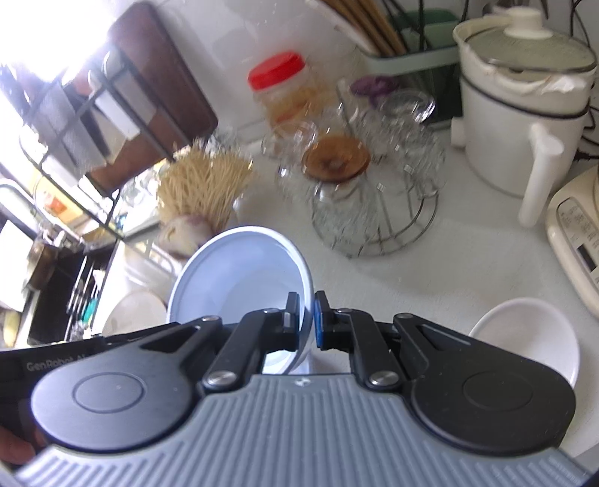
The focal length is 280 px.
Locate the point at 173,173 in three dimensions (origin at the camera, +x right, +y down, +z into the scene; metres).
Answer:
(-0.189, -0.083, 0.368)

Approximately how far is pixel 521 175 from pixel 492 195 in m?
0.056

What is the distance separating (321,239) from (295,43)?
0.328m

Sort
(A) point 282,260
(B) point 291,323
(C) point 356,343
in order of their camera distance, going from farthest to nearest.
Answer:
1. (A) point 282,260
2. (B) point 291,323
3. (C) point 356,343

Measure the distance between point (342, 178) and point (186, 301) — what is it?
15.2cm

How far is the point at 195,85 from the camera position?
0.400 m

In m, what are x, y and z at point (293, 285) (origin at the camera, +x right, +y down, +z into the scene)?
(-0.006, 0.035, 0.175)

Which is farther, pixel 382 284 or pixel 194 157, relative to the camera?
pixel 194 157

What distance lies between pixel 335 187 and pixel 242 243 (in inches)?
4.50

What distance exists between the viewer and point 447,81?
32.3cm

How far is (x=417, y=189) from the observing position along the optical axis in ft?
1.084

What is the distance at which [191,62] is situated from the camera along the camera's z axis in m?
0.405

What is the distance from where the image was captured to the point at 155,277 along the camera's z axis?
44.9 centimetres

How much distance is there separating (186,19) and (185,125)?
199 millimetres

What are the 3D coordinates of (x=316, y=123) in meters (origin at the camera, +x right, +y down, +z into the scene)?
(0.015, -0.113, 0.278)

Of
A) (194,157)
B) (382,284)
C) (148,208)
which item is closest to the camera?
(382,284)

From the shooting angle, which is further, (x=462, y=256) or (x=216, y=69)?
(x=216, y=69)

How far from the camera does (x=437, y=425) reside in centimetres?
3.7

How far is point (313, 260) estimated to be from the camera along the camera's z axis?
346 millimetres

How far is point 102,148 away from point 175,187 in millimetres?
195

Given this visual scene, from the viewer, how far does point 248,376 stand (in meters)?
0.057

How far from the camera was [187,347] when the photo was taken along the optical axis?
0.066m
